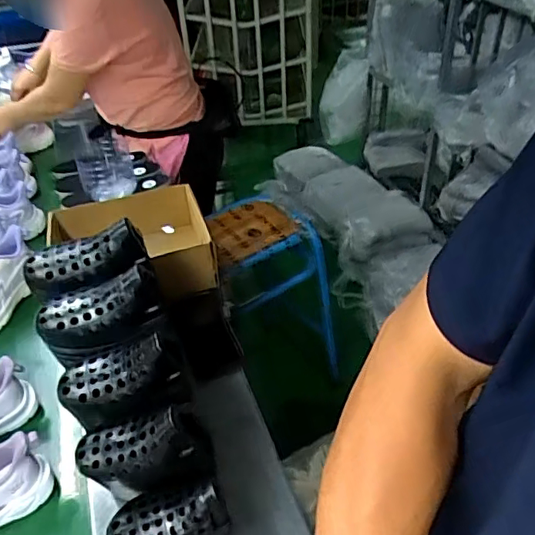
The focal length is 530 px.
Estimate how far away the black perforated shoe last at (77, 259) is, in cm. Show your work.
Edge pixels: (26, 282), (143, 239)
Actual size ≈ 16.6 cm
Size in pixels = √((143 − 26)² + (282 − 239)²) = 125 px
Depth = focal length × actual size / size in pixels = 530 × 16.6 / 125 = 70.4 cm
